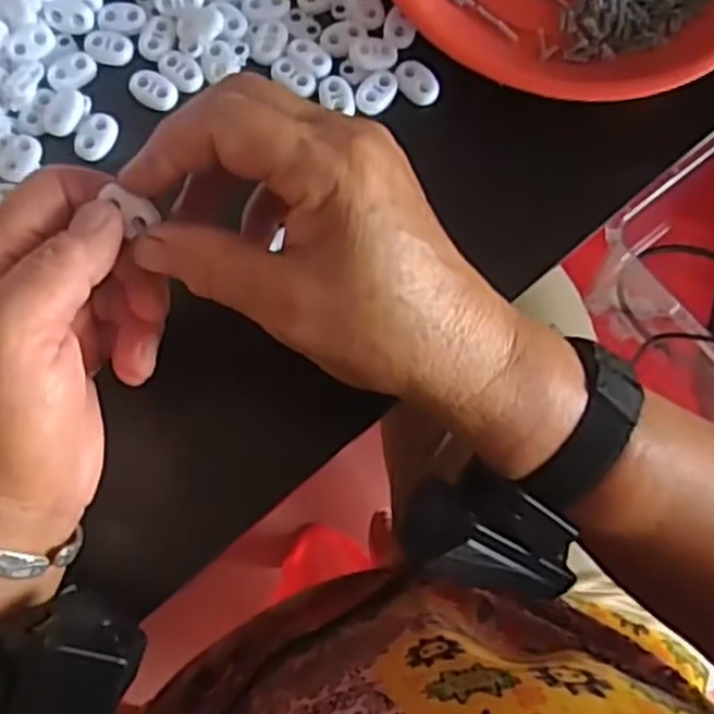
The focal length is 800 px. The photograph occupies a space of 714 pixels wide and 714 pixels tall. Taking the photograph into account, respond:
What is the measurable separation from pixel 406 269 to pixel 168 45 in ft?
0.643

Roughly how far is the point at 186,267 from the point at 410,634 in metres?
0.164

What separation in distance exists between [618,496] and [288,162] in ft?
0.527

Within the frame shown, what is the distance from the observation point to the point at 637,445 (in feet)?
0.927

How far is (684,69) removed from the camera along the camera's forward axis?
0.352 m

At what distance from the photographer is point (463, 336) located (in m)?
0.257

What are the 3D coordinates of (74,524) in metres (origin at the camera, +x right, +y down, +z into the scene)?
(-0.098, 0.058, 0.275)

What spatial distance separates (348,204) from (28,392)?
0.355ft

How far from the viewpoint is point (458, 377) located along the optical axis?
0.260 m

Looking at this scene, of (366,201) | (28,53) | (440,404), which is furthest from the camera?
(28,53)

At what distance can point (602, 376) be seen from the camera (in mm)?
279

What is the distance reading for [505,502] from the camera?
28.5 centimetres

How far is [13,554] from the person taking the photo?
245 mm

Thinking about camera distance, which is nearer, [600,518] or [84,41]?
[600,518]

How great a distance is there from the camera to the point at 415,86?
0.367m

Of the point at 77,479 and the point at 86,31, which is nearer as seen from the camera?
the point at 77,479

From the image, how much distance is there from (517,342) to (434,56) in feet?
0.544

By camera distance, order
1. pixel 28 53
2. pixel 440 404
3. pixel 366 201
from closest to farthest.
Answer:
pixel 366 201 → pixel 440 404 → pixel 28 53

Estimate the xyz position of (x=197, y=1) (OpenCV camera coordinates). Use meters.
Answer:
(-0.073, -0.163, 0.362)

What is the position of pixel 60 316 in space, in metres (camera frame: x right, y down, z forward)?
(-0.090, -0.013, 0.240)

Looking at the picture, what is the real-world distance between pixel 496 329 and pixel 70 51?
0.784 feet

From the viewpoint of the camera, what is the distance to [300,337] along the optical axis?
25.2cm

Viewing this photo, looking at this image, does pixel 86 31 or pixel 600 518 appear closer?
pixel 600 518
